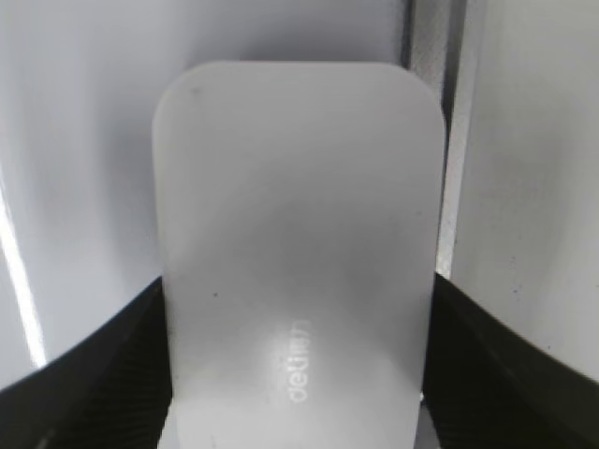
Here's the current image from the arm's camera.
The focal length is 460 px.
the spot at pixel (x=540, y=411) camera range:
0.063 meters
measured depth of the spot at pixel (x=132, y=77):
0.130 meters
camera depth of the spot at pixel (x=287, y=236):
0.095 meters
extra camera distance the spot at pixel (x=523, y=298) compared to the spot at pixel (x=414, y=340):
0.057 meters
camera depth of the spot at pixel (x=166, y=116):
0.090 meters
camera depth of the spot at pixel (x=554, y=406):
0.064 meters
